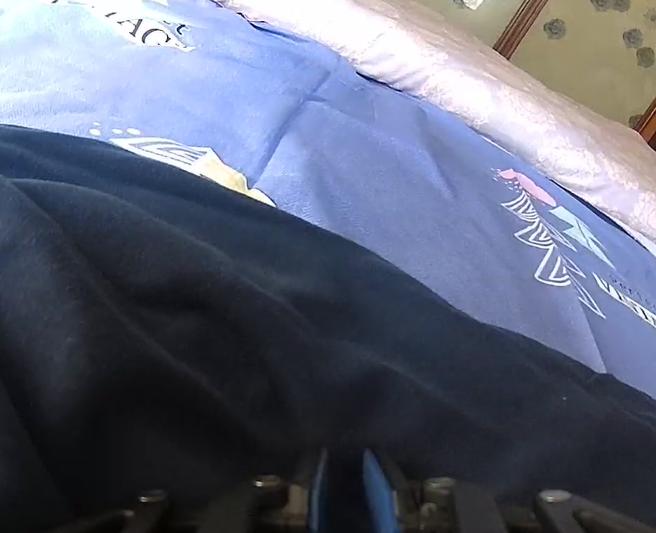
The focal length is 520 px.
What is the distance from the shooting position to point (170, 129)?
28.6 cm

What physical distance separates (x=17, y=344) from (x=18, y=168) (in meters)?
0.087

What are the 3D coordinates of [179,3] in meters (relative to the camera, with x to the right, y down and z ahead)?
(-0.182, -0.326, 0.568)

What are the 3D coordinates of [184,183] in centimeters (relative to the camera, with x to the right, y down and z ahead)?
(-5.7, -3.4, 20.4)

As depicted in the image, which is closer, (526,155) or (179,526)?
(179,526)

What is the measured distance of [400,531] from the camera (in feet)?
0.307

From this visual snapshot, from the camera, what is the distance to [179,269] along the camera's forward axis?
0.493 ft

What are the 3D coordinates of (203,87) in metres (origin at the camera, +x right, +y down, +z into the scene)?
(-0.091, -0.133, 0.361)

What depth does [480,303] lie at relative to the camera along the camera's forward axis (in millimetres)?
294

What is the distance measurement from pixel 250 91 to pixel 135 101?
123 mm

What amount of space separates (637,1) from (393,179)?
2.016 m

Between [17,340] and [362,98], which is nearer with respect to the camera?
[17,340]

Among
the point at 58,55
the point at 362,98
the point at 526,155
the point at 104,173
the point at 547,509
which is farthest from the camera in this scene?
the point at 526,155

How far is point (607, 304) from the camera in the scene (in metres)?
0.428

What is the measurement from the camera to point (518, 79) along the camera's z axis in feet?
3.093

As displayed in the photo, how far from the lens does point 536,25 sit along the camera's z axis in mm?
1802

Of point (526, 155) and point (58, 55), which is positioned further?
point (526, 155)

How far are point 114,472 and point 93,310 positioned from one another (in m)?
0.040

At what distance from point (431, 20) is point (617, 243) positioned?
704 millimetres

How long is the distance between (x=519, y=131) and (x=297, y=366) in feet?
2.163

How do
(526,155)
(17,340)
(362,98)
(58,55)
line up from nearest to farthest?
(17,340)
(58,55)
(362,98)
(526,155)

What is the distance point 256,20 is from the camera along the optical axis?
26.35 inches

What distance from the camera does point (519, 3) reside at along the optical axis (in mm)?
1779
